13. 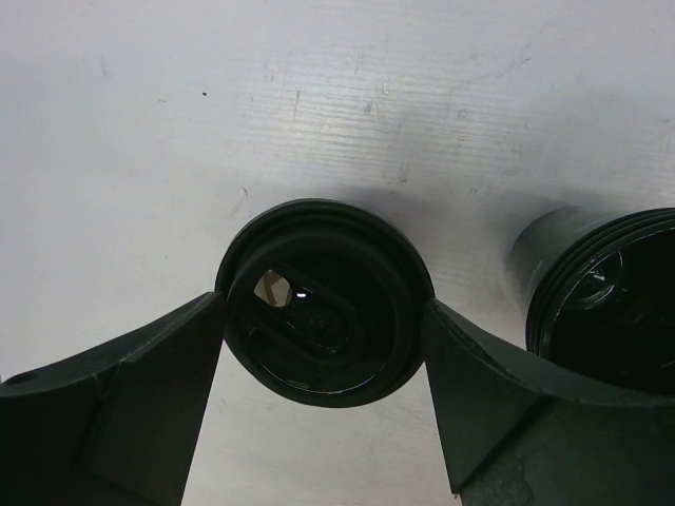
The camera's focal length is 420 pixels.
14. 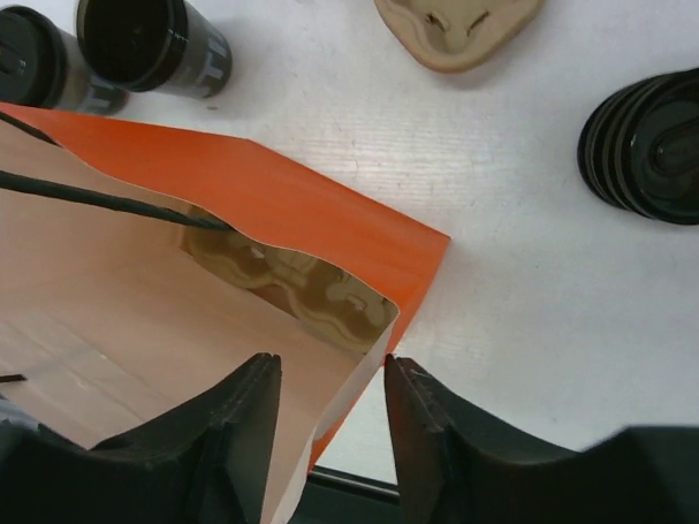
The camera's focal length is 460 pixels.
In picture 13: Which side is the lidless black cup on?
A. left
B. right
B

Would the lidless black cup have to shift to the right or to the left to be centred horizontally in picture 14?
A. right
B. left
A

